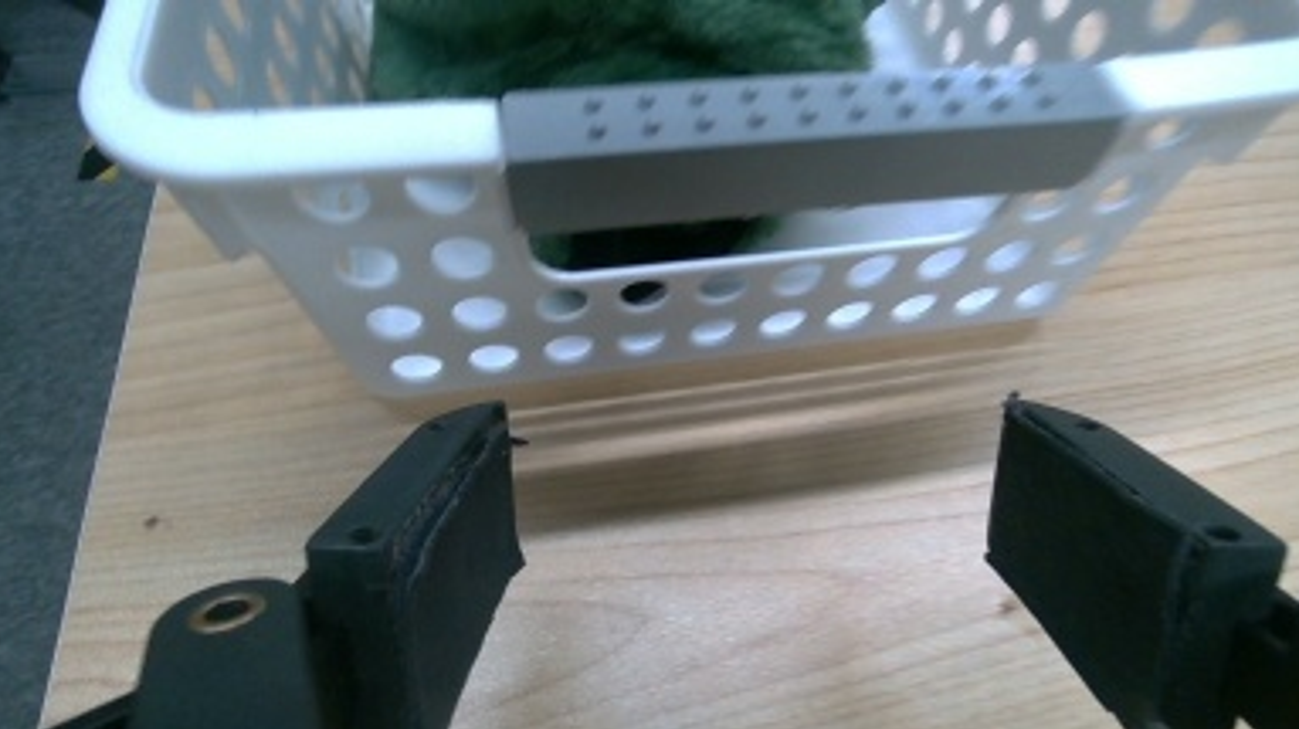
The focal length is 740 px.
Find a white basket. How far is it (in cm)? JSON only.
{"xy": [866, 283], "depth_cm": 13.8}
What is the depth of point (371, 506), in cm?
7.3
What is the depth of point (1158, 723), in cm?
7.2
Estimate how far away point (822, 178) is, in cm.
9.3
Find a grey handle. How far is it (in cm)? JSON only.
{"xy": [761, 144], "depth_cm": 8.6}
